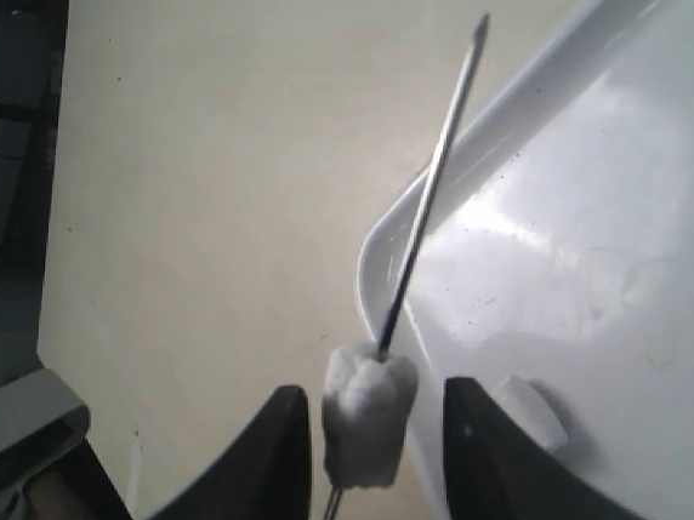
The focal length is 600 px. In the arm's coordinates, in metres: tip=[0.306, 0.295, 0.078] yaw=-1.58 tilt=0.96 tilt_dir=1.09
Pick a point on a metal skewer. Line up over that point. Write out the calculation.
Metal skewer: at (481, 33)
Spot straight below the gripper: (607, 388)
Offset right in the image ≈ -0.048 m
Offset up in the image ≈ 0.120 m
Image right, in the arm's axes = (cos(yaw), sin(yaw)) = (cos(-1.58), sin(-1.58)) = (-0.009, -1.000)
Image up, in the arm's axes = (-sin(yaw), cos(yaw)) = (1.000, -0.009)
Move = offset right × image right + offset up × image up = -0.048 × (-0.009, -1.000) + 0.120 × (1.000, -0.009) = (0.120, 0.047) m
Target = tip + move = (0.306, 0.295) + (0.120, 0.047) = (0.426, 0.342) m
Length of the move = √(0.120² + 0.047²) = 0.129 m
Lined up to begin with (within 0.02 m)? 0.129 ≥ 0.02, so no
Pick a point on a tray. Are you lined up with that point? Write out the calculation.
Tray: at (587, 267)
Spot straight below the gripper: (607, 388)
Offset right in the image ≈ -0.006 m
Offset up in the image ≈ 0.036 m
Image right, in the arm's axes = (cos(yaw), sin(yaw)) = (cos(-1.58), sin(-1.58)) = (-0.009, -1.000)
Image up, in the arm's axes = (-sin(yaw), cos(yaw)) = (1.000, -0.009)
Move = offset right × image right + offset up × image up = -0.006 × (-0.009, -1.000) + 0.036 × (1.000, -0.009) = (0.036, 0.006) m
Target = tip + move = (0.306, 0.295) + (0.036, 0.006) = (0.342, 0.301) m
Length of the move = √(0.036² + 0.006²) = 0.036 m
Lined up (within 0.02 m)? 0.036 ≥ 0.02, so no
